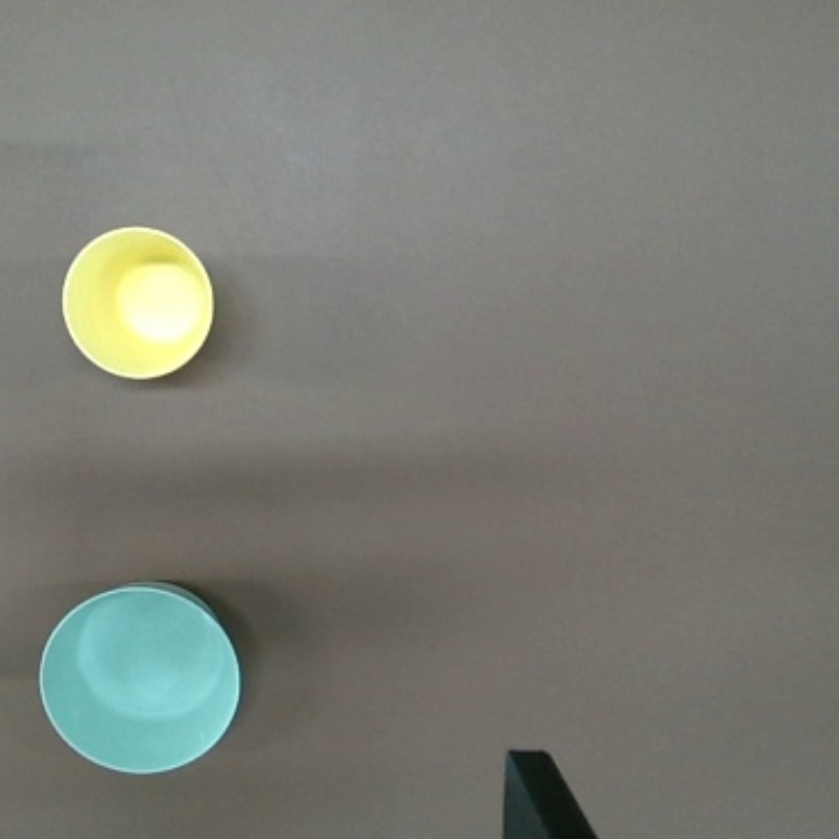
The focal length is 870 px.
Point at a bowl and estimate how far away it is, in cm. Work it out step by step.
Position in the image: (139, 677)
Endpoints: (51, 724), (227, 637)
Size in the image = sqrt((227 - 51)**2 + (724 - 637)**2) = 196 px
Actual size ~ 12.1 cm
Distance from the camera = focal length * actual size / size in the image = 870 * 12.1 / 196 = 53.7 cm
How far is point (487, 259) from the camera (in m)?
0.524
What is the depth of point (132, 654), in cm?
56.7
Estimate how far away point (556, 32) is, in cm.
50.1
